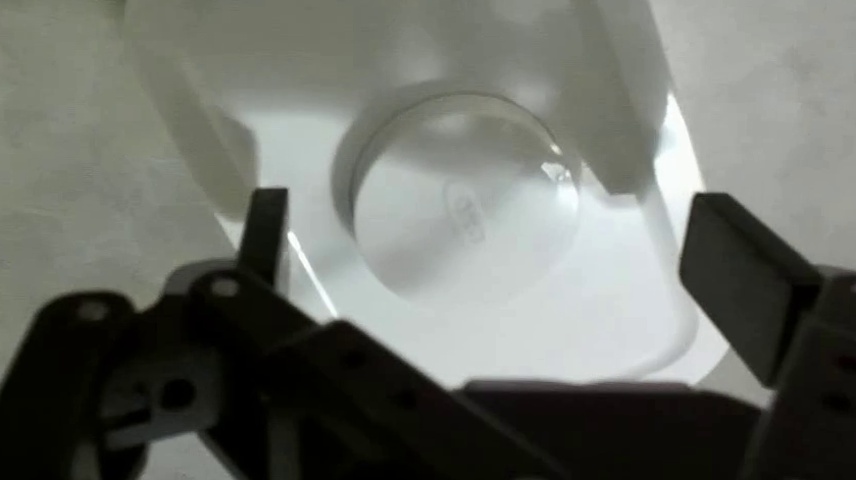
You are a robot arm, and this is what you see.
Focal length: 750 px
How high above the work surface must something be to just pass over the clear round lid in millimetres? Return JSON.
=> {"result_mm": 170}
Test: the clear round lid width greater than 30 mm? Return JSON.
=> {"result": true}
